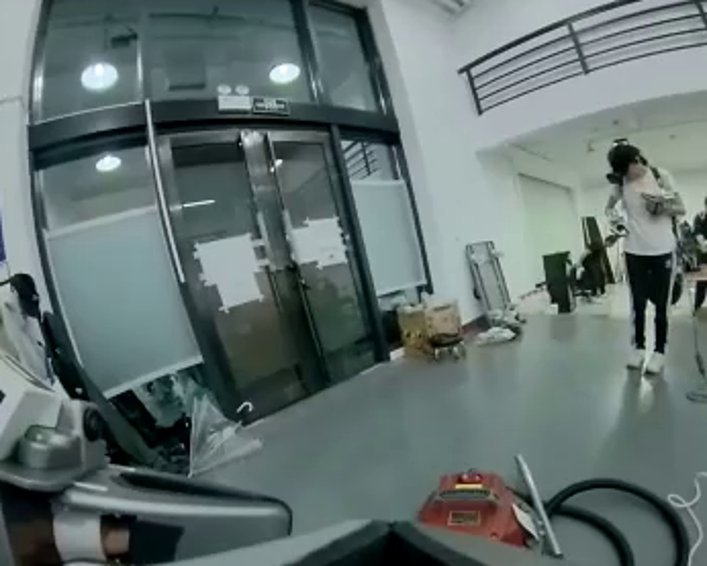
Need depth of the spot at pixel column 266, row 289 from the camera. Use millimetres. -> approximately 2600 mm
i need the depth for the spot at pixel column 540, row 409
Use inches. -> approximately 56.8 in
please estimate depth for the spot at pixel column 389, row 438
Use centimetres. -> approximately 157.6 cm
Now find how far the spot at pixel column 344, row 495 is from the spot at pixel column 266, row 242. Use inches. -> approximately 81.9 in
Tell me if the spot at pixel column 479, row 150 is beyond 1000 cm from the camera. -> no
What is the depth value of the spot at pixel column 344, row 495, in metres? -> approximately 1.165 m
